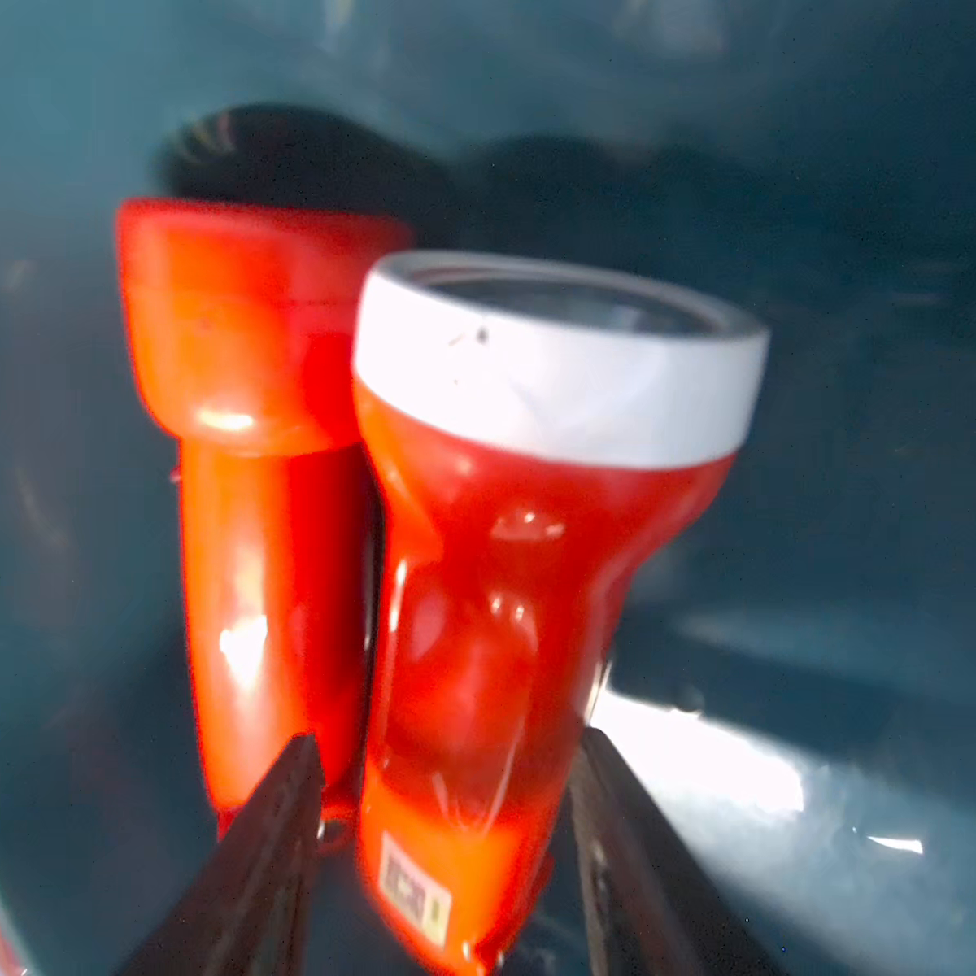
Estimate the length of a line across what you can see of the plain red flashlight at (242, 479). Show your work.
Real size ≈ 10.1 cm
Endpoints: (218, 825), (262, 208)
Apparent size = √((262 − 218)² + (825 − 208)²) = 619 px
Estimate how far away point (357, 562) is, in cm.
9.0
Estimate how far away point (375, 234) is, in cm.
7.6
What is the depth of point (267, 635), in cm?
8.6
